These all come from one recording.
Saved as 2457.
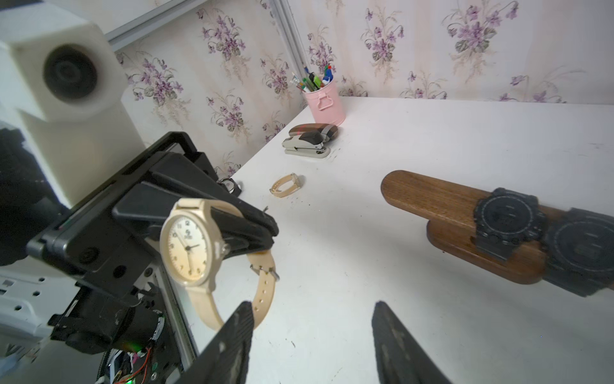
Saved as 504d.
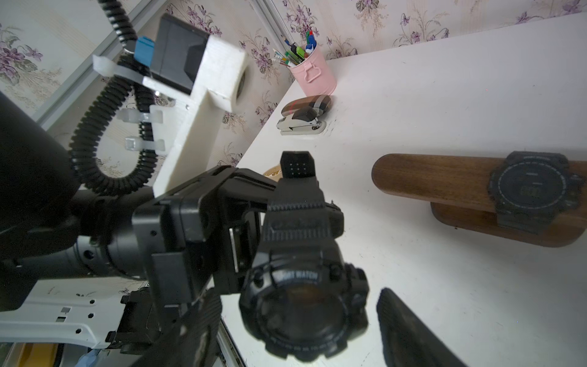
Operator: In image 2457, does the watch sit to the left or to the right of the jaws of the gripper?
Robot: right
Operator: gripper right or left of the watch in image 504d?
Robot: left
